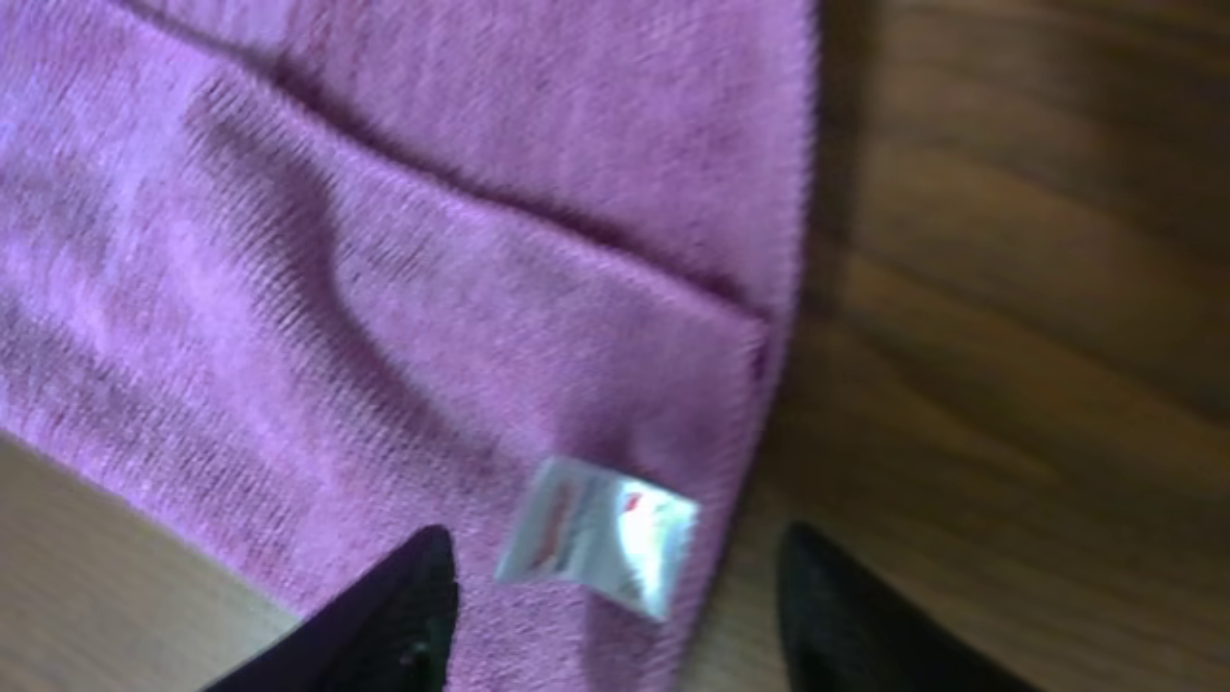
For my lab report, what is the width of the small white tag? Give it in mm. 21
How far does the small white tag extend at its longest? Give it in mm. 31
